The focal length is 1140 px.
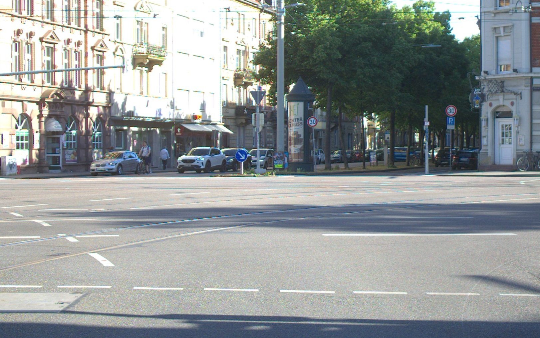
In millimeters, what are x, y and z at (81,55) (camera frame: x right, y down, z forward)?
(-11850, -7070, 71710)

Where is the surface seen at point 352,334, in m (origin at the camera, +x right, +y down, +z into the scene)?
(0.63, 1.26, 8.77)

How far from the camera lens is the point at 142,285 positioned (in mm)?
11250

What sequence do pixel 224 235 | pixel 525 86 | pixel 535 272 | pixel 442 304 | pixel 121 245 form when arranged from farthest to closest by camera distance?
pixel 525 86 → pixel 224 235 → pixel 121 245 → pixel 535 272 → pixel 442 304

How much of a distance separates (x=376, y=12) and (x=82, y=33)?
1844cm

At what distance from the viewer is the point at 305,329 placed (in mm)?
8909

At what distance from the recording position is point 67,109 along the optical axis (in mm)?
69315

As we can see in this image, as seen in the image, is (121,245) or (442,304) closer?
(442,304)

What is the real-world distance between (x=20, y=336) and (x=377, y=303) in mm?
3477

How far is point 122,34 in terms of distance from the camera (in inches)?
3029

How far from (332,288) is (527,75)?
159 ft

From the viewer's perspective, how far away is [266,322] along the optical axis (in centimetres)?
918

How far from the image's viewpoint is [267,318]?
9.34 m

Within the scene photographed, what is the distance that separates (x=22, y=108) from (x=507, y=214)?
46666 millimetres

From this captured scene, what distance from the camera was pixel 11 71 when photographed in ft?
191

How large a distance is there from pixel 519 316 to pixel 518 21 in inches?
1985

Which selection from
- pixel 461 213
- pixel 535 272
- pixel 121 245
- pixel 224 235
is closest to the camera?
pixel 535 272

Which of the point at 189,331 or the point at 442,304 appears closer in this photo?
the point at 189,331

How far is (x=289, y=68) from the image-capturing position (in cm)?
6161

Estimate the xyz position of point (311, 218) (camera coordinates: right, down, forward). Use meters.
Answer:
(0.73, 0.86, 19.81)

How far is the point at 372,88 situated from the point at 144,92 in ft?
54.7

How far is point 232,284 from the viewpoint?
1127cm

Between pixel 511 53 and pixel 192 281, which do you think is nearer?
pixel 192 281
